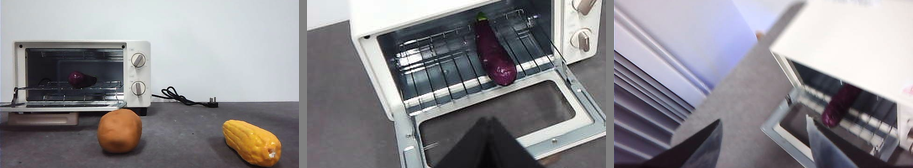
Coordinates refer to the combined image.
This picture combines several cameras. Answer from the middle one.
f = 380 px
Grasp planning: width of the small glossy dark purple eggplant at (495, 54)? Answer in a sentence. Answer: The small glossy dark purple eggplant at (495, 54) has a width of 3.9 cm.
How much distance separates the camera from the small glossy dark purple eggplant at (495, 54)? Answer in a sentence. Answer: Looking through the camera, the small glossy dark purple eggplant at (495, 54) is about 55.5 cm away.
